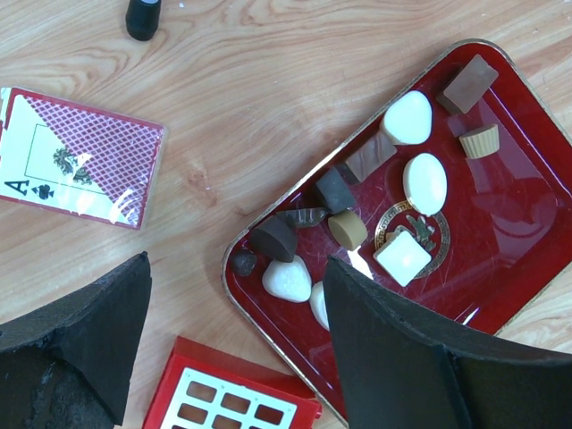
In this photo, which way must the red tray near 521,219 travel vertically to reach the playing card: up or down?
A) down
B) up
B
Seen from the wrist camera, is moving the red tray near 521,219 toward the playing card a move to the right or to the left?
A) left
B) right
A
